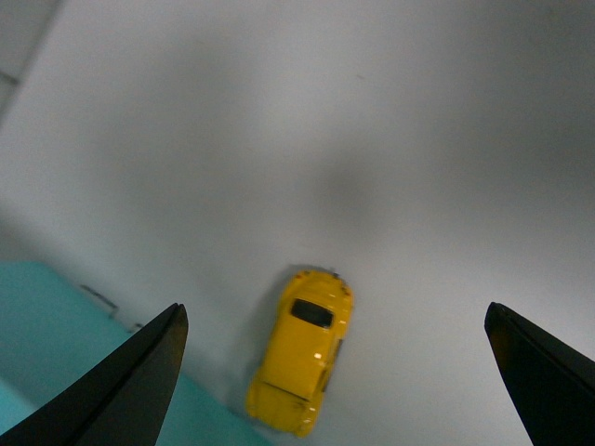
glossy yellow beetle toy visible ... yes
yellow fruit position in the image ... yellow fruit not visible
